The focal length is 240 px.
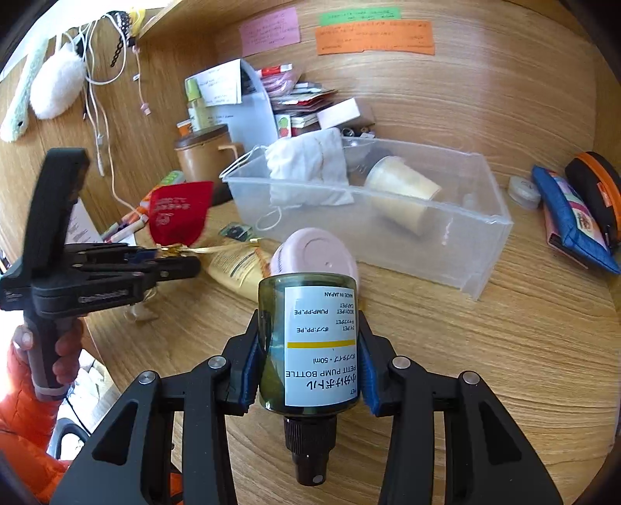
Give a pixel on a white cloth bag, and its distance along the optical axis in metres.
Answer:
[306, 171], 0.259 metres

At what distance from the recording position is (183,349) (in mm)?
166

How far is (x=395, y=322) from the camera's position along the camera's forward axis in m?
0.165

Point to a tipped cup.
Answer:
[401,192]

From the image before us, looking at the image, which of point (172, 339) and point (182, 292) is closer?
point (172, 339)

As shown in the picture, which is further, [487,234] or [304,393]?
[487,234]

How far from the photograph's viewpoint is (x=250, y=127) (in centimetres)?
35.9

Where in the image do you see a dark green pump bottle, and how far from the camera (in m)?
(308, 344), 0.077 m

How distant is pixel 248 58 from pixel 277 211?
1.428 feet

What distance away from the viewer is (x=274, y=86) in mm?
319

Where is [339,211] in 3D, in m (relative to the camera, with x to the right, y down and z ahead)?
(0.026, -0.037, 0.186)

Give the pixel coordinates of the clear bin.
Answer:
(388, 210)

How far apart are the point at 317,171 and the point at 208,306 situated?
0.188 m

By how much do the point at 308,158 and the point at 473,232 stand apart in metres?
0.192

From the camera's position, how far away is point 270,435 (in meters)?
0.114

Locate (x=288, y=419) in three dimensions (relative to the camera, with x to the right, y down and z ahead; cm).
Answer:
(-0.7, 6.2, 7.7)

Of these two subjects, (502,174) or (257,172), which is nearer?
(257,172)

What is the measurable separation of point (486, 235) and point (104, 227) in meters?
0.544

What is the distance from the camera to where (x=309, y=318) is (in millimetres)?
80

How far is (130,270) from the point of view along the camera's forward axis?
0.132 meters

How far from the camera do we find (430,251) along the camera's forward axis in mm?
166
